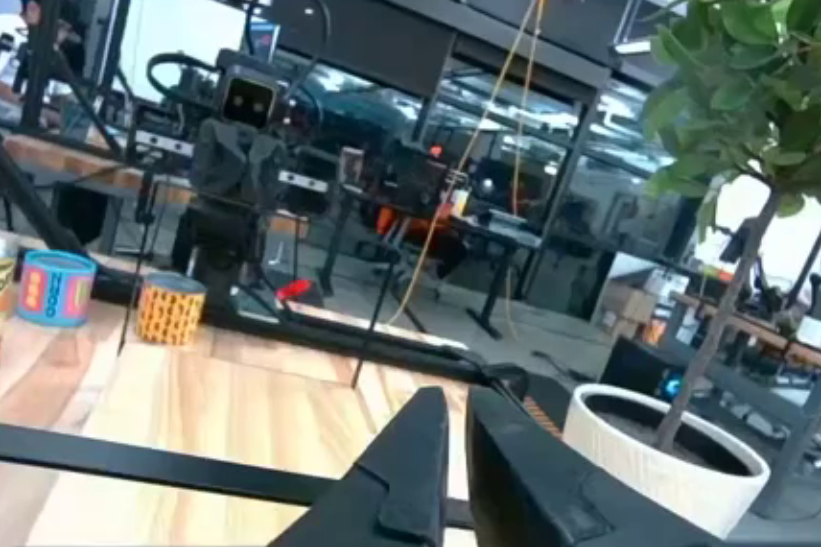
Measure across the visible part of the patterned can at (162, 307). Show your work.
Real span ≈ 5.5 cm
Edge pixels: (141, 302), (198, 316)
Span in pixels = √((198 - 141)² + (316 - 302)²) = 59 px
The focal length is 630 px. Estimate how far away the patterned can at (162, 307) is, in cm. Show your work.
Depth = focal length · real span / span in pixels = 630 · 5.5 / 59 = 58.7 cm
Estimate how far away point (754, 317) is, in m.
3.260
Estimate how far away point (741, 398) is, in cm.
325.0
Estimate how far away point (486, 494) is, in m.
0.086
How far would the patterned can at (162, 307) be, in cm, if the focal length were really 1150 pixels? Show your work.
Depth = focal length · real span / span in pixels = 1150 · 5.5 / 59 = 107.2 cm
